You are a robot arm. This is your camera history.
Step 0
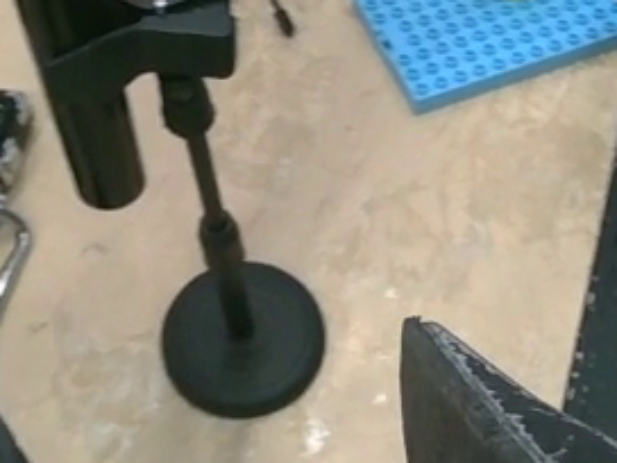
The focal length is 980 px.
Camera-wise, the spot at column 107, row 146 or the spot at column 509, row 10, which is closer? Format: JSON {"value": "spot at column 107, row 146"}
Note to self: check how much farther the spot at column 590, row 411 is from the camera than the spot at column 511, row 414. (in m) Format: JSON {"value_m": 0.516}
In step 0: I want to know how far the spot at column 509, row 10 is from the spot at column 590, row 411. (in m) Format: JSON {"value_m": 0.333}
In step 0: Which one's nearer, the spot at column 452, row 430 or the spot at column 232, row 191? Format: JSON {"value": "spot at column 452, row 430"}
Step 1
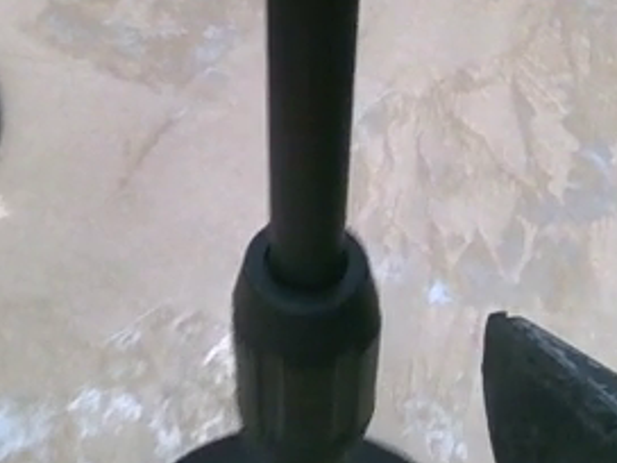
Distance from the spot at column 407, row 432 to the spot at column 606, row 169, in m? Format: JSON {"value_m": 0.125}
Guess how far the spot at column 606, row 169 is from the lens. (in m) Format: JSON {"value_m": 0.355}
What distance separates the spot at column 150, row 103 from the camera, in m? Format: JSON {"value_m": 0.355}
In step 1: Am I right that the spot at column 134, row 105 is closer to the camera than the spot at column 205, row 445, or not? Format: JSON {"value": false}
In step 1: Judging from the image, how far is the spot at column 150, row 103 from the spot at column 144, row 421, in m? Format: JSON {"value_m": 0.120}
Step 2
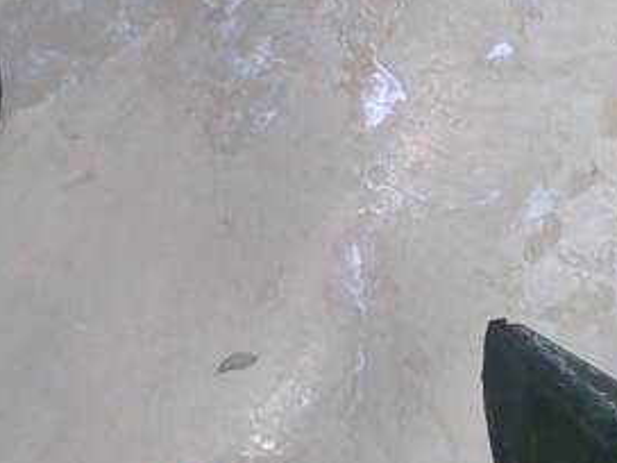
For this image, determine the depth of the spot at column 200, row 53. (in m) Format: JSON {"value_m": 0.374}
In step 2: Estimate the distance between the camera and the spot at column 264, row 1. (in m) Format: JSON {"value_m": 0.380}
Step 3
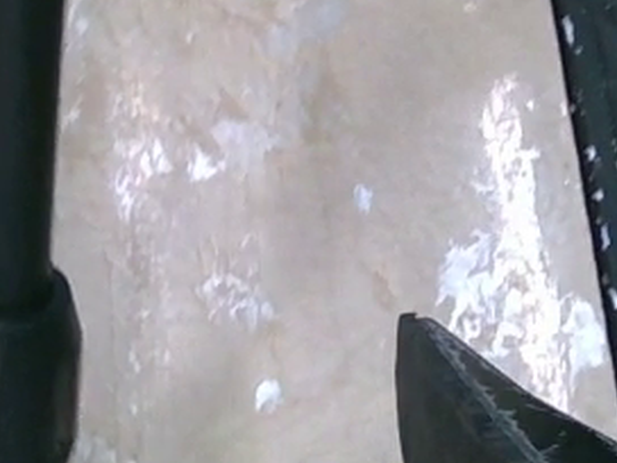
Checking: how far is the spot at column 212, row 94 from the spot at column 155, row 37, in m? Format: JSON {"value_m": 0.029}
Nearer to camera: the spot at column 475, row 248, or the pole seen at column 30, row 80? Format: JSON {"value": "pole seen at column 30, row 80"}
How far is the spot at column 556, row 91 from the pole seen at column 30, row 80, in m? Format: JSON {"value_m": 0.231}
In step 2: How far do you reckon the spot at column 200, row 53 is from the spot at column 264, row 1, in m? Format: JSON {"value_m": 0.033}
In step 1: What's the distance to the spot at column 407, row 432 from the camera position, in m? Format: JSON {"value_m": 0.301}
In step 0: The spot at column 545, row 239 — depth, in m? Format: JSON {"value_m": 0.694}
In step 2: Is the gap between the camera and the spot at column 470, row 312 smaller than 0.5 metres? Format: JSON {"value": true}
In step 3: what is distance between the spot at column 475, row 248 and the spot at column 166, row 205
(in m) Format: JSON {"value_m": 0.101}
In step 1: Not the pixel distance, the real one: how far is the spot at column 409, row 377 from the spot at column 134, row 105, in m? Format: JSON {"value_m": 0.139}
